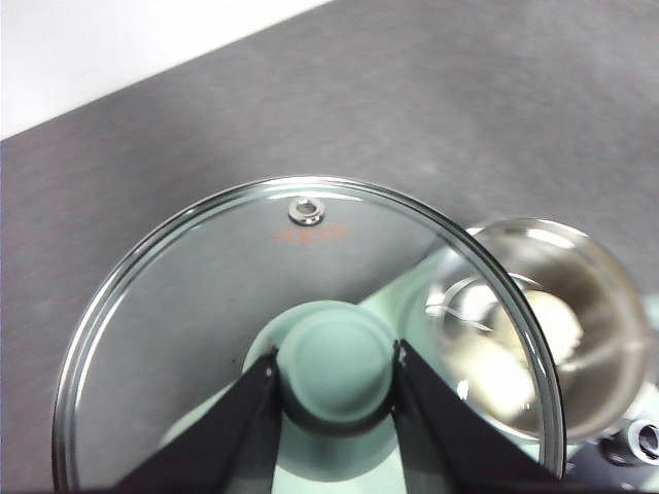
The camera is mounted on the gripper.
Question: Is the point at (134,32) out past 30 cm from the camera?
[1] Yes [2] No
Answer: [1]

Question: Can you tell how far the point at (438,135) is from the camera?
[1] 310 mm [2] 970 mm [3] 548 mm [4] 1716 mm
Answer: [3]

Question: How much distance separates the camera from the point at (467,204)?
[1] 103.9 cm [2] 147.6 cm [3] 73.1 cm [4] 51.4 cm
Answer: [4]

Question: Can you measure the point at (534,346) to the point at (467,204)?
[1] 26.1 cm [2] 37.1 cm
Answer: [2]

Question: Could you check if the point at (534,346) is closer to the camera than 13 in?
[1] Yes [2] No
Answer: [1]

